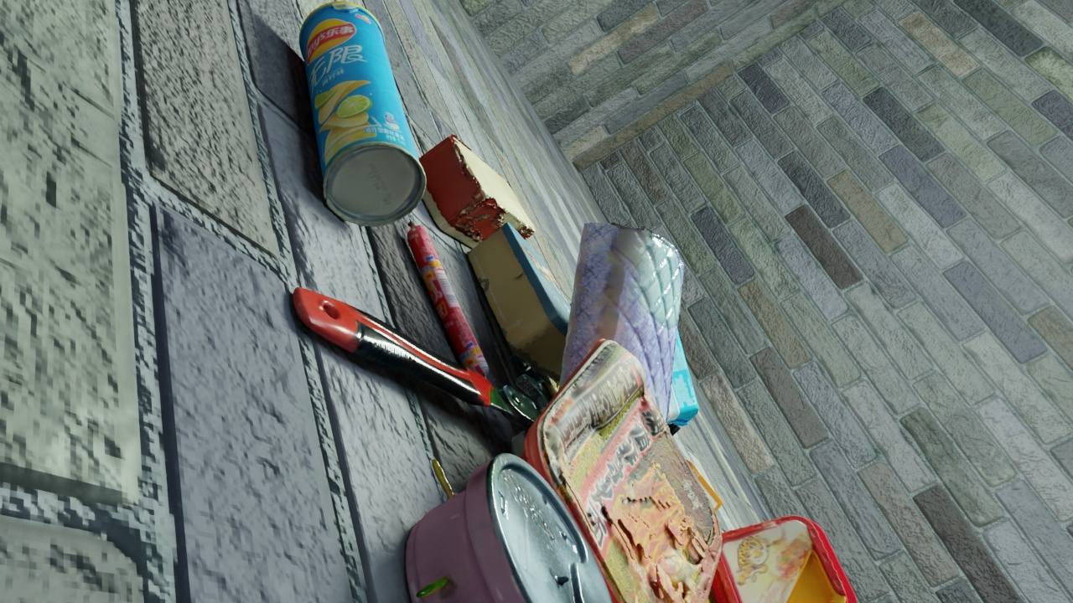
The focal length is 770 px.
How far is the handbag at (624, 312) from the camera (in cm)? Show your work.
Edges: (585, 224), (669, 418)
Physical size ≈ 18.2 cm
Apparent size = sqrt((669 - 585)^2 + (418 - 224)^2) = 211 px
Distance from the camera = focal length * physical size / apparent size = 770 * 18.2 / 211 = 66.4 cm
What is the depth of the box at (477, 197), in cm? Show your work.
Edges: (450, 135), (525, 238)
Physical size ≈ 13.7 cm
Apparent size = sqrt((525 - 450)^2 + (238 - 135)^2) = 127 px
Distance from the camera = focal length * physical size / apparent size = 770 * 13.7 / 127 = 83.1 cm
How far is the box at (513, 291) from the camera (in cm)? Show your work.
Edges: (476, 245), (559, 378)
Physical size ≈ 15.3 cm
Apparent size = sqrt((559 - 476)^2 + (378 - 245)^2) = 157 px
Distance from the camera = focal length * physical size / apparent size = 770 * 15.3 / 157 = 75.0 cm
